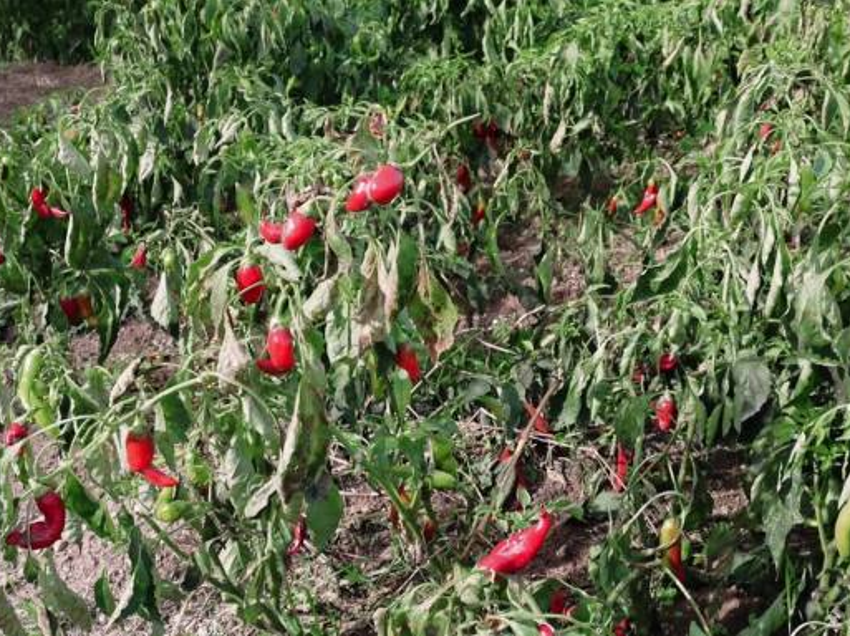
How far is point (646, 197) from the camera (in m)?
2.986
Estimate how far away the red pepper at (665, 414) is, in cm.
247.9
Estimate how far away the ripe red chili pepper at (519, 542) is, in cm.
193.8
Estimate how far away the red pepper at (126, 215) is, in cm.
326.4
